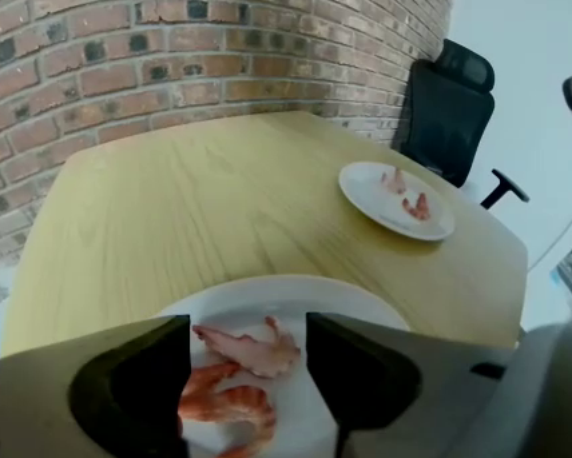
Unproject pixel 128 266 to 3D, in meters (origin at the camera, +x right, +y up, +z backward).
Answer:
(-0.126, -0.033, -0.133)

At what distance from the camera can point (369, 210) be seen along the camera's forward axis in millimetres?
217

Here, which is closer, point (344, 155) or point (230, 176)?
point (230, 176)

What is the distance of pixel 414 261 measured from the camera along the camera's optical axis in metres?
0.18

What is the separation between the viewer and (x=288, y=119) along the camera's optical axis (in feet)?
1.51

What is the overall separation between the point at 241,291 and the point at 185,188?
0.500 ft

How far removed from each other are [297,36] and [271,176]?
44.5cm

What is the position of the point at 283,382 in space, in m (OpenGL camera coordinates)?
(0.002, -0.087, -0.100)

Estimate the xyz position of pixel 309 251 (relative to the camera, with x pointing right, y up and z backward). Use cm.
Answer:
(2.0, -2.0, -17.5)

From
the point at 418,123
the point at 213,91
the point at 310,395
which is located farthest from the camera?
the point at 418,123

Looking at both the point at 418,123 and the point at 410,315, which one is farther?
the point at 418,123

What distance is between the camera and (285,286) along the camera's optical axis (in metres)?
0.13

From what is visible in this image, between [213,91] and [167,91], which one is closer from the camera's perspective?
[167,91]

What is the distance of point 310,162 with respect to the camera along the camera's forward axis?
29.6 centimetres

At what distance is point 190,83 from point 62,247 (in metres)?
0.40

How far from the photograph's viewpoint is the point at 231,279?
0.472 ft

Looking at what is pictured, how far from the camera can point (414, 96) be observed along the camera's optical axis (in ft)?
2.47

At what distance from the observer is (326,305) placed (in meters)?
0.13

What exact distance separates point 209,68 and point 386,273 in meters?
0.48

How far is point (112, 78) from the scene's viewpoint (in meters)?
0.23

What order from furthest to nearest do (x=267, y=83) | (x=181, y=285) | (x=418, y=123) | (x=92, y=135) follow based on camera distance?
(x=418, y=123), (x=267, y=83), (x=92, y=135), (x=181, y=285)

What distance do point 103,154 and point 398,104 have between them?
115.6 cm

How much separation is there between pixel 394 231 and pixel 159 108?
0.47 meters
